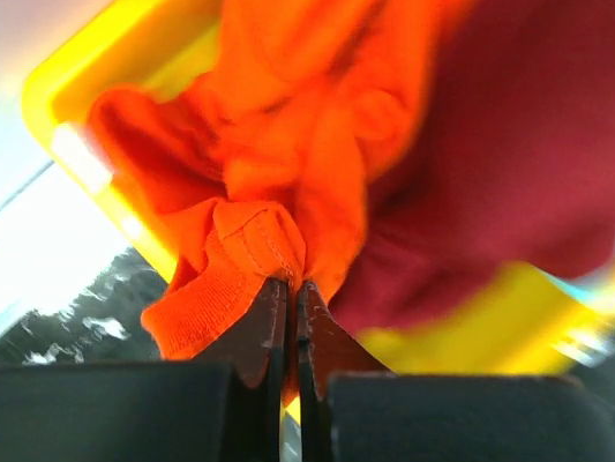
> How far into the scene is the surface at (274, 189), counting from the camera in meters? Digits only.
0.173
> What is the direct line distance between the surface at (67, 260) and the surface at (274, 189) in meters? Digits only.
0.150
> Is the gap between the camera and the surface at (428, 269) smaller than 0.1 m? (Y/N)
N
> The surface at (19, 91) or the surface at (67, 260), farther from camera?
surface at (67, 260)
